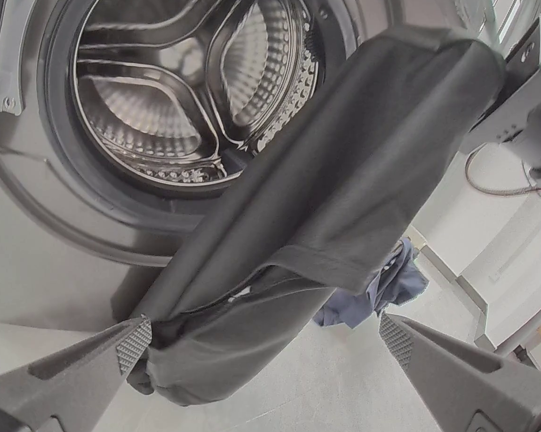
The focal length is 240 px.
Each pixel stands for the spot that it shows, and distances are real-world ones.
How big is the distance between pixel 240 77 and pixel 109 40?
27.0 cm

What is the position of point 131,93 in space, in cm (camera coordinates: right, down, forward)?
(-26.8, -23.3, 39.3)

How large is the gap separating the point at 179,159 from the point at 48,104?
39.4cm

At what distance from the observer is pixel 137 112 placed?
42.1cm

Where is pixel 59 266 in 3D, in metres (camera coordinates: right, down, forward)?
(-0.258, 0.067, 0.238)

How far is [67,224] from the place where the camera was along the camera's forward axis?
8.54 inches

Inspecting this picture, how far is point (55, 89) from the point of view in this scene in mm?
133

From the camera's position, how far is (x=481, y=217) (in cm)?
172.6

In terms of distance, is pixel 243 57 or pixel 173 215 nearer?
pixel 173 215

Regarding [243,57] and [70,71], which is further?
[243,57]

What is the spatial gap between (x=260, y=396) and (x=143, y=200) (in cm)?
47.0

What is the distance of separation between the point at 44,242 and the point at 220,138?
423mm

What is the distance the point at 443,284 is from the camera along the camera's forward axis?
1817 mm

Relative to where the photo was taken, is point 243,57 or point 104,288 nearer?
point 104,288

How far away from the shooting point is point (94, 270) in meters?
0.267

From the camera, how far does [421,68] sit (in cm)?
10.8

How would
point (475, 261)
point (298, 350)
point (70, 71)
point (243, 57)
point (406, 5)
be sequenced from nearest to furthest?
point (70, 71) < point (406, 5) < point (243, 57) < point (298, 350) < point (475, 261)

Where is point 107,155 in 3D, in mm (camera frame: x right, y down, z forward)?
(-193, -69, 247)

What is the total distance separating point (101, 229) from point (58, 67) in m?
0.177

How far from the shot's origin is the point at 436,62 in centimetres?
10.1

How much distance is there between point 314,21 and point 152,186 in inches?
11.13

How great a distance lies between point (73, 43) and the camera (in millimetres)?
124

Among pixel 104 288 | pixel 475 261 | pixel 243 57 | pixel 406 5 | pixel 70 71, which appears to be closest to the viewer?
pixel 70 71
